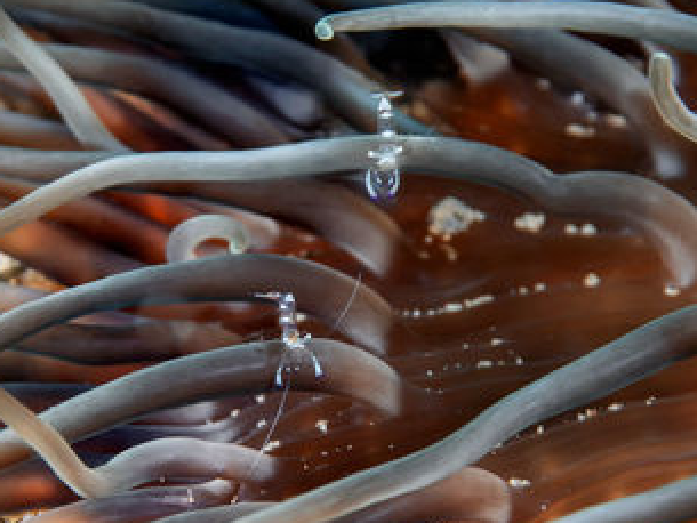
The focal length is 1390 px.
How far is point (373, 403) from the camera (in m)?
0.222
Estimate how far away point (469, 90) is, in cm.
27.3
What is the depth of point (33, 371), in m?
0.238
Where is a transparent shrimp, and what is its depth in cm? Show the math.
Location: (385, 154)
Opposite edges: (382, 199), (389, 92)
Apparent size = sqrt((389 - 382)^2 + (199 - 92)^2) = 107 px
True size ≈ 1.8 cm
Distance from the camera = focal length * true size / apparent size = 1390 * 1.8 / 107 = 23.4 cm
